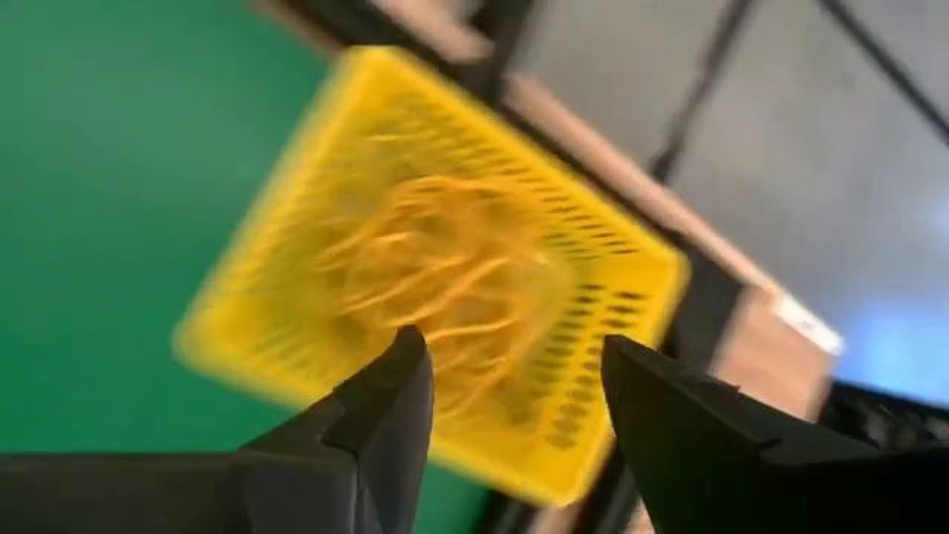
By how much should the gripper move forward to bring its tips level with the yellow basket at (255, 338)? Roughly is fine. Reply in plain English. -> About 0.05 meters.
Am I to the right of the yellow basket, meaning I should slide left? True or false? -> True
